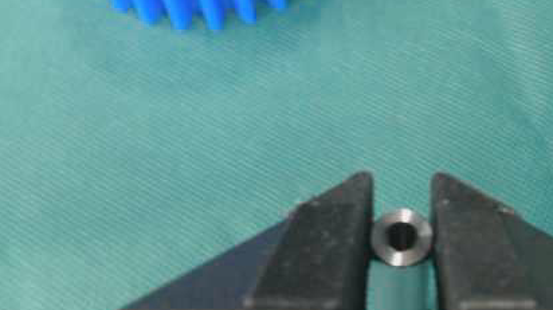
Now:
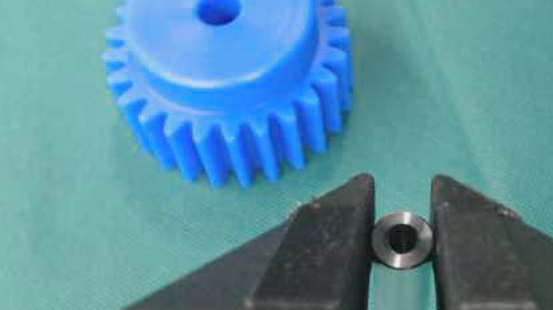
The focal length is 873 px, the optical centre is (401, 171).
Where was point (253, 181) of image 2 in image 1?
[223, 22]
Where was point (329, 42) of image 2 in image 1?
out of view
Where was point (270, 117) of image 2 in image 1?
out of view
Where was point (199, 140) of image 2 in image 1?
out of view
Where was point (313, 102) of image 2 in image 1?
out of view
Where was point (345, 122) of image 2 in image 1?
out of view
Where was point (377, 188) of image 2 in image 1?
[374, 31]
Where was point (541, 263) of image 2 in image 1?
on the gripper
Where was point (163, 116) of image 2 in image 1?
out of view
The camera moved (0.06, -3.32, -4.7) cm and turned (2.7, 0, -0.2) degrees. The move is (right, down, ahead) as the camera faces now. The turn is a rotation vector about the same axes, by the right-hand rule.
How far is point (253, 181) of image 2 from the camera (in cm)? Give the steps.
In image 1: (223, 22)
Lens distortion: small
With the camera's turn undone = (223, 22) rotated by (-2.7, 0, 0.2) degrees = (225, 63)
Shift in y = 63 - 181 = -118 px
Pixels from centre = 63 - 171 = -108 px
Depth = (focal length * move down - pixels from centre * move ahead) / shift = (873 * (-3.32) - (-108) * (-4.7)) / (-118) = (-2898.36 - 507.6) / (-118) = -3405.96 / (-118) = 28.9 cm
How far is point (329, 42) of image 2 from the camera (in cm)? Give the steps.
In image 1: out of view, so can't triangulate
Depth by eye ≈ 28.3 cm
